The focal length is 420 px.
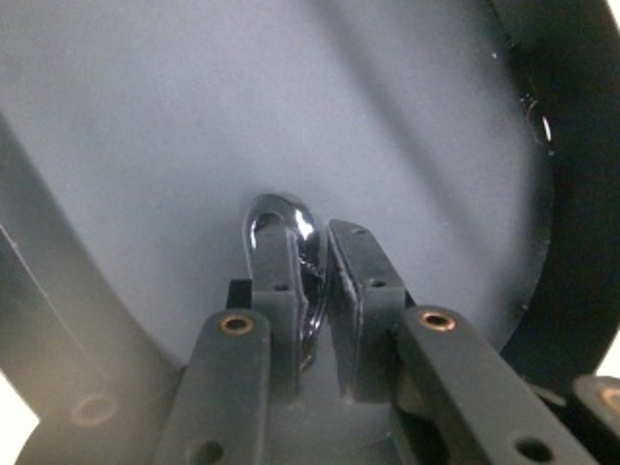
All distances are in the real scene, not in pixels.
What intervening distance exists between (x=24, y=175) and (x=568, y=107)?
0.149 meters

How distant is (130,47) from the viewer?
0.111m

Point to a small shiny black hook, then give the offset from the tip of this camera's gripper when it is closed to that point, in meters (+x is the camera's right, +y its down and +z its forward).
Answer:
(305, 233), offset (0.000, -0.006, -0.014)

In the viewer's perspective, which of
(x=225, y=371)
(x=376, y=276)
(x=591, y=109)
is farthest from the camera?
(x=591, y=109)

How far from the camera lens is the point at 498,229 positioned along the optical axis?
0.130 meters

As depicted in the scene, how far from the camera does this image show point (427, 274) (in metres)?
0.129

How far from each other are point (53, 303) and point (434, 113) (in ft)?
0.397

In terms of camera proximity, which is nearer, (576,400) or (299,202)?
(576,400)

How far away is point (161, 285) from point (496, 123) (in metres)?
0.108

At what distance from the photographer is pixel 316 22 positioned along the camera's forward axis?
0.118 m

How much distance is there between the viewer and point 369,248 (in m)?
0.091

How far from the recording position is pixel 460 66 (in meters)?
0.124

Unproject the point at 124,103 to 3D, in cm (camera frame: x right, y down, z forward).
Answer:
(-5.2, -3.6, 11.3)

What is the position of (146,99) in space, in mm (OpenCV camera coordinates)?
(-46, -37, 114)

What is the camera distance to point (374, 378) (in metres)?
0.083

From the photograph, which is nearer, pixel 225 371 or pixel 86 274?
pixel 225 371

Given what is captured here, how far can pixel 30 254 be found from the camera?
0.112 meters

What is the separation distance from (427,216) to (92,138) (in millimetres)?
99
